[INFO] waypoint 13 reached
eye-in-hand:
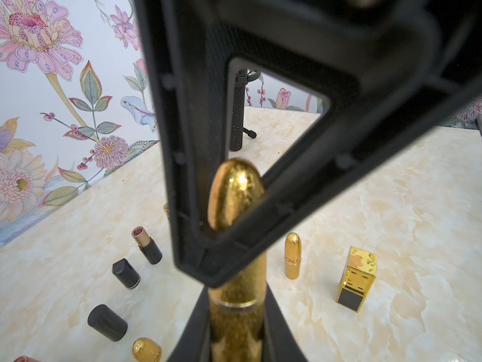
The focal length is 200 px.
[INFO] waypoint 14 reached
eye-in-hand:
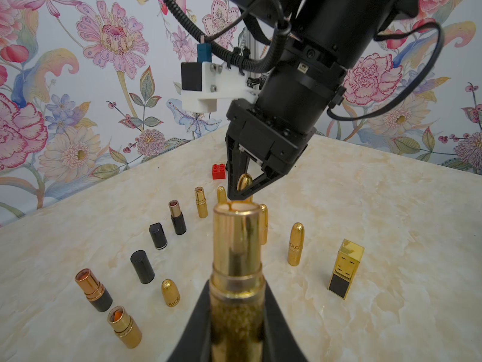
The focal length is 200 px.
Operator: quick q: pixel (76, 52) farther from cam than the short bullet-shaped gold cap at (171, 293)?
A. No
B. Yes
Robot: B
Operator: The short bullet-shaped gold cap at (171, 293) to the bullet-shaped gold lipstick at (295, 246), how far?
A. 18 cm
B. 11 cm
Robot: A
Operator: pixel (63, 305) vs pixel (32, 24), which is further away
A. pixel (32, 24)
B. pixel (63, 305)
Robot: A
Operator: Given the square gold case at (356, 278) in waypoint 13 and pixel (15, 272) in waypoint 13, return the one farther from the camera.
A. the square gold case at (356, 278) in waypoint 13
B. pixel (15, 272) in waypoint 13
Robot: B
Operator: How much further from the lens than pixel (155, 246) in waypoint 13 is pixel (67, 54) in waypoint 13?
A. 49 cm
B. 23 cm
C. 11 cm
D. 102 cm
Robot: C
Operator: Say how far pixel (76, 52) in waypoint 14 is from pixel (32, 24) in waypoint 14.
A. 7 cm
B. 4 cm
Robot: A
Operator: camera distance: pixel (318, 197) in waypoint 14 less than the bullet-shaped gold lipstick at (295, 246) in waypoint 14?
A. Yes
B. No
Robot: B
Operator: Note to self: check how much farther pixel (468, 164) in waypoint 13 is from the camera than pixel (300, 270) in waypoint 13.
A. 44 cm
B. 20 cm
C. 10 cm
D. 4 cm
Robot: C
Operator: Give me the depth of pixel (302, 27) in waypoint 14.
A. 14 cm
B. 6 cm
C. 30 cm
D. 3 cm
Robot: A
